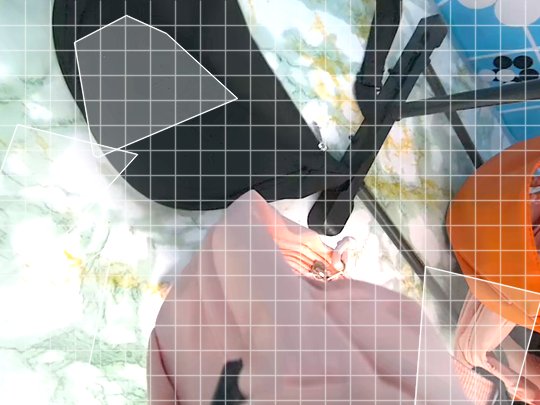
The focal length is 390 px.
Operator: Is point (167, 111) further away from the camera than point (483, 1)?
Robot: No
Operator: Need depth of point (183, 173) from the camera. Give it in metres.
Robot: It's roughly 0.323 metres from the lens.
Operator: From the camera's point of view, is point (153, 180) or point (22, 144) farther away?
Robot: It would be point (153, 180).
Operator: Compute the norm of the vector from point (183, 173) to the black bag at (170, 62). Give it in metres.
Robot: About 0.086 metres, straight-line.
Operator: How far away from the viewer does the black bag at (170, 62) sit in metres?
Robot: Maybe 0.306 metres.
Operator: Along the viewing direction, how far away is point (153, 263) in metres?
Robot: Close to 0.318 metres.
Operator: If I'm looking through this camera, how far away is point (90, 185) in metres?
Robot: Looks like 0.283 metres.
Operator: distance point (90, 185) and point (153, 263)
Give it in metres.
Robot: Roughly 0.077 metres in a straight line.
